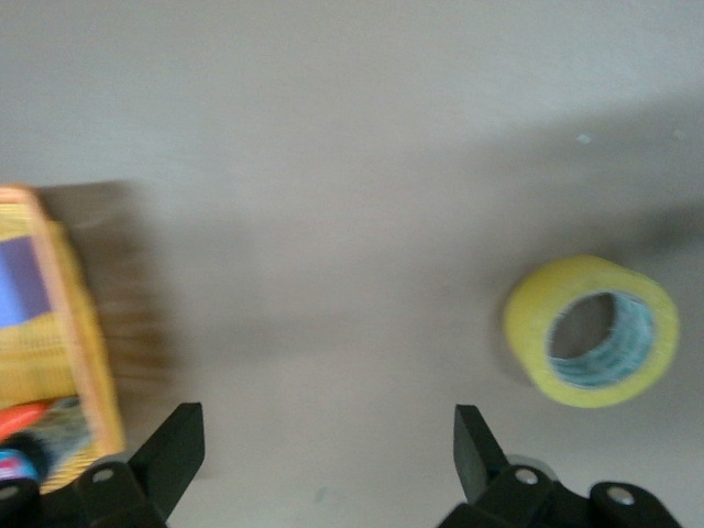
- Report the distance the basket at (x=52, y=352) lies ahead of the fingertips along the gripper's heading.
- 20.8 centimetres in the pointing direction.
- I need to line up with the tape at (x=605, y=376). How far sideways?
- 20.4 centimetres to the right or so.
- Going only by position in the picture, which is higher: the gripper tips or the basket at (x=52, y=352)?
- The basket at (x=52, y=352) is higher in the picture.
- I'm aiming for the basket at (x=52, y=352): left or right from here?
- That's left.
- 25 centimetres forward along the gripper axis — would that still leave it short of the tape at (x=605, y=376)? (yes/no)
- No.
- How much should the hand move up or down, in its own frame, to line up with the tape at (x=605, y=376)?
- The gripper's vertical error to the tape at (x=605, y=376), expressed in its own frame, is 3.6 centimetres down.
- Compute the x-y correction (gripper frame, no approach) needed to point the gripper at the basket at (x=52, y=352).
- It's 25.9 centimetres to the left and 3.0 centimetres down in the gripper's frame.
